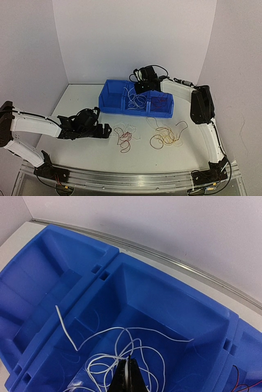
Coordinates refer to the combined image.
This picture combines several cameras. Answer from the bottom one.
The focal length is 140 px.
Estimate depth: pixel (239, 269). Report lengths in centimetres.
About 23.5 centimetres
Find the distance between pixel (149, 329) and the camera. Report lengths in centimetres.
About 22.1 centimetres
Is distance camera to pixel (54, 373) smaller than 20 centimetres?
Yes
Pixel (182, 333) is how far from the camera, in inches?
About 8.0 inches
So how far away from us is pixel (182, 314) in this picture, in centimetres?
About 16.4 centimetres
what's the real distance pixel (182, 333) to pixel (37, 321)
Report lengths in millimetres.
About 263 millimetres
